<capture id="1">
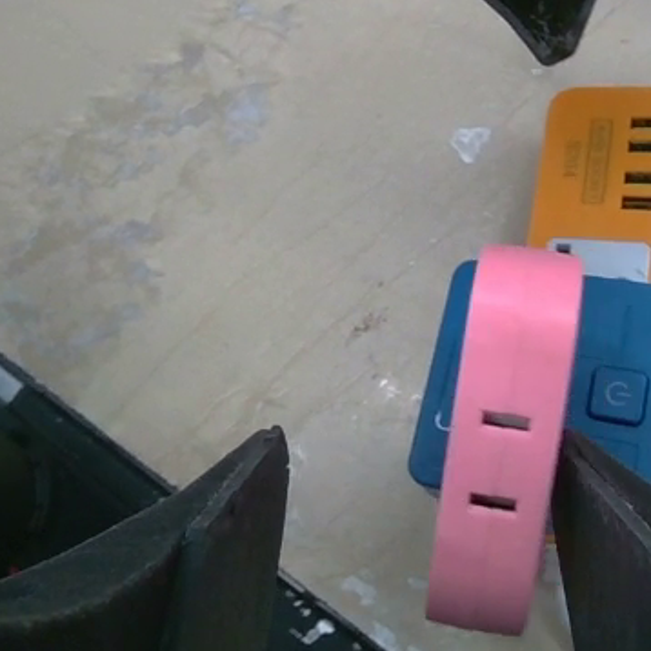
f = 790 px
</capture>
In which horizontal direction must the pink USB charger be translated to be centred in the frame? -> left
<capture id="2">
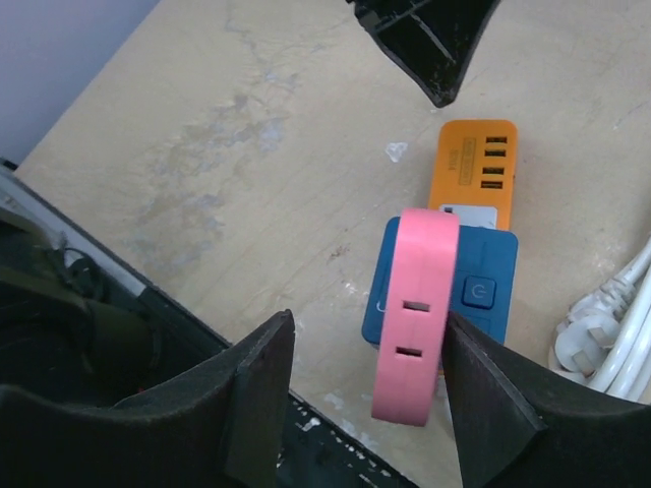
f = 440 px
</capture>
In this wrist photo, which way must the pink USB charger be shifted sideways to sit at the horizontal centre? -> left
